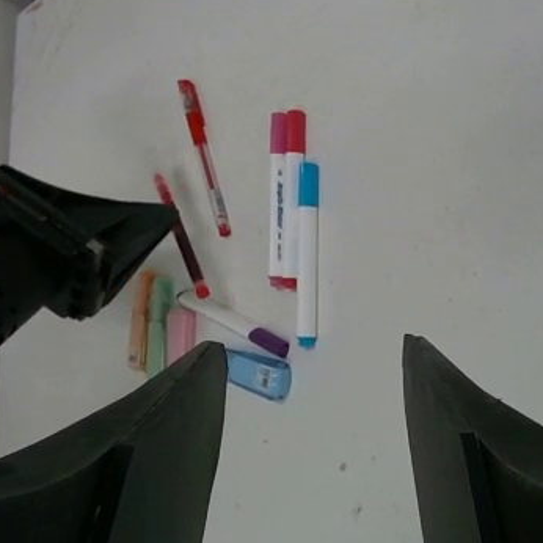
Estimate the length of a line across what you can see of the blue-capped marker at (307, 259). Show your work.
True span ≈ 12.3 cm
Endpoints: (306, 347), (309, 162)
Span in the image = √((309 - 306)² + (347 - 162)²) = 185 px
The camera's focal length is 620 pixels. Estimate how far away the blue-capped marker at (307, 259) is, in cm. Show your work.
Depth = focal length · true span / span in the image = 620 · 12.3 / 185 = 41.2 cm
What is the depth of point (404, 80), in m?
0.38
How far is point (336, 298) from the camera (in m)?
0.40
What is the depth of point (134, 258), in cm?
41.3
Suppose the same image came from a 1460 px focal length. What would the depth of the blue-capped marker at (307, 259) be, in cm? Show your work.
Depth = focal length · true span / span in the image = 1460 · 12.3 / 185 = 97.1 cm
